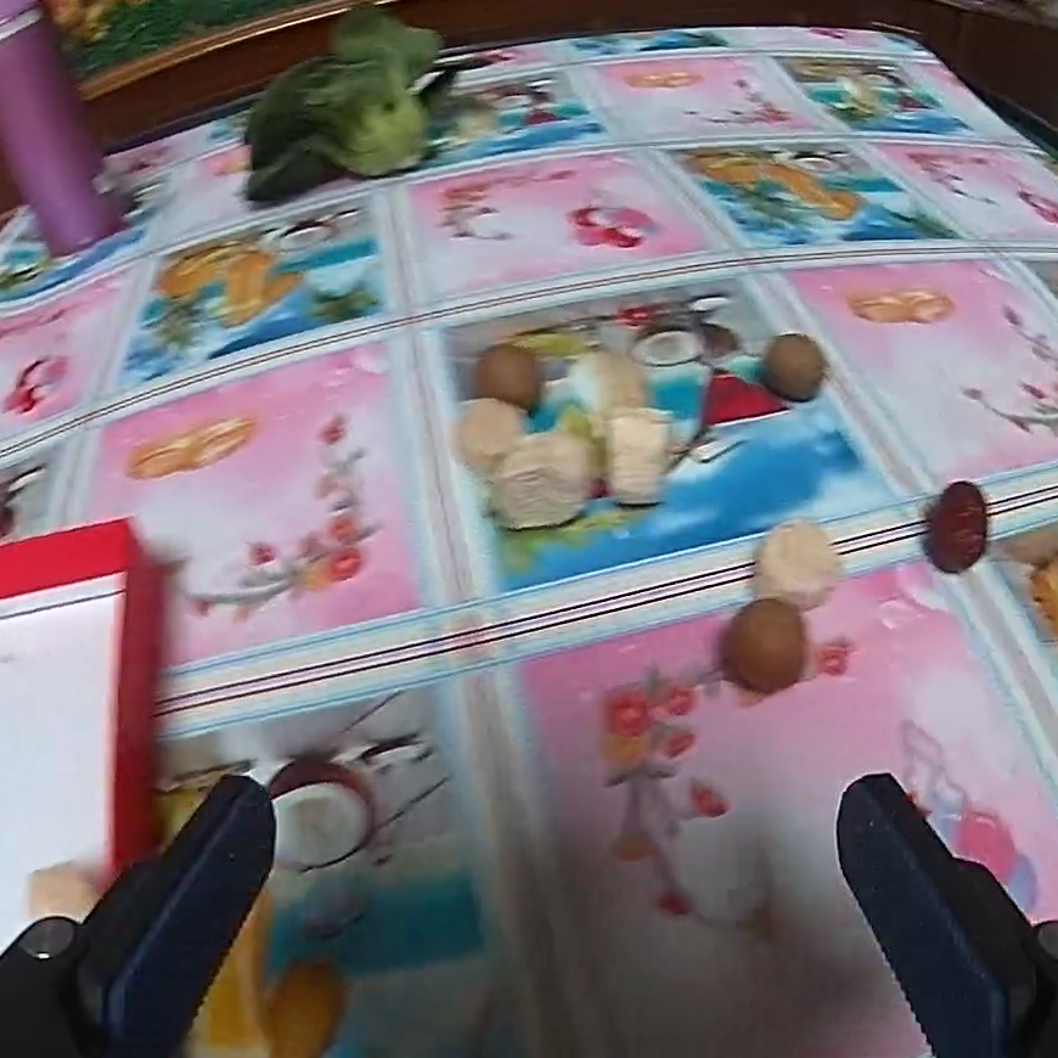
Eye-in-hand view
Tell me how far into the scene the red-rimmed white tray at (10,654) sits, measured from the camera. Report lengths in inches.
7.7
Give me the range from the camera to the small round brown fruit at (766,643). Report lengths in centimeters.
17.1
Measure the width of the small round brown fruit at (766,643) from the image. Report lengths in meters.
0.021
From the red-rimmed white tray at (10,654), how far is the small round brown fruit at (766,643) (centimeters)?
22.8
